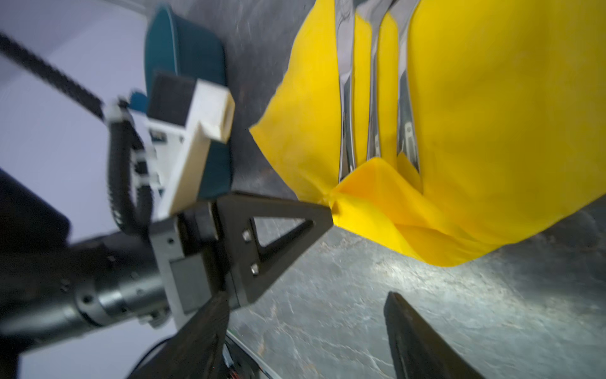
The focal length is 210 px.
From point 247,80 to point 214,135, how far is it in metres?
0.14

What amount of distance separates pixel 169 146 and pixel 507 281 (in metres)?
0.21

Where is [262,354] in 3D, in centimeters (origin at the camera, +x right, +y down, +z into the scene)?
(-6.1, 22.8, 30.1)

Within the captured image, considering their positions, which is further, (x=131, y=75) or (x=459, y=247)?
(x=131, y=75)

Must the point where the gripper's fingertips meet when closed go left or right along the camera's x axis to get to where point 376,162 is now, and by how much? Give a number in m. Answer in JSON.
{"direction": "right", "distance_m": 0.047}

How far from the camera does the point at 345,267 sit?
183mm

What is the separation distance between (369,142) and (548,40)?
91mm

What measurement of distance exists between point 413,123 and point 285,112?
0.12 metres

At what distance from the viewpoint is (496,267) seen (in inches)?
4.48

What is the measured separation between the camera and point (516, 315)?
0.362 feet

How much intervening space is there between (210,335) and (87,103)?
143 mm

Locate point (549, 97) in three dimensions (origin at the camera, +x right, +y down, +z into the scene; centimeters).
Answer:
(10.7, -3.5, 9.4)

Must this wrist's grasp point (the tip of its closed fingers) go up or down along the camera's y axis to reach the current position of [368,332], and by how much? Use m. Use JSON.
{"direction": "down", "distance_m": 0.064}

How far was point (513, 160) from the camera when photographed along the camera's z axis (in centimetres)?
10.4

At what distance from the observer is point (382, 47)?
14.1 cm

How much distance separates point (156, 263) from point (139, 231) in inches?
0.82

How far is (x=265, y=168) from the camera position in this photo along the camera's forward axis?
0.827 ft

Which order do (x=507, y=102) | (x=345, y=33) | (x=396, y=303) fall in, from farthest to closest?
(x=345, y=33) > (x=507, y=102) > (x=396, y=303)

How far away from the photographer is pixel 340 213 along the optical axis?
164mm

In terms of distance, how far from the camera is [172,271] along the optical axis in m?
0.11

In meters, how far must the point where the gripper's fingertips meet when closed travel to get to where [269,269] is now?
0.05

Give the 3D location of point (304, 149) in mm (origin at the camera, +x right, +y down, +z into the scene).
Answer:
(-1, -28, 199)

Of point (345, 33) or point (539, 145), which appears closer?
point (539, 145)

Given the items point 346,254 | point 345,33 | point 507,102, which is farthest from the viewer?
point 346,254

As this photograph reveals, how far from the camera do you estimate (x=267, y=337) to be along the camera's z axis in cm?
28.7

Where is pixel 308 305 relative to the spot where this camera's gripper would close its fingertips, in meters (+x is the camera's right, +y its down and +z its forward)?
(0.004, 0.069, 0.128)

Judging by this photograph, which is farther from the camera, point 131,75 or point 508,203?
point 131,75
